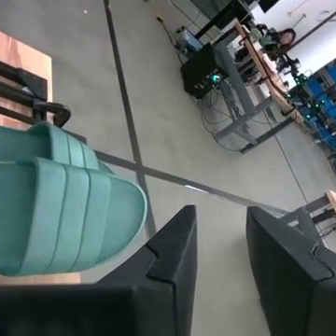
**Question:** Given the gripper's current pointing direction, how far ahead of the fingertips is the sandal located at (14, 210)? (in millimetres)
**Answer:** 135 millimetres

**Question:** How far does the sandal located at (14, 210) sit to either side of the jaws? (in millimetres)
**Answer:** left: 172 millimetres

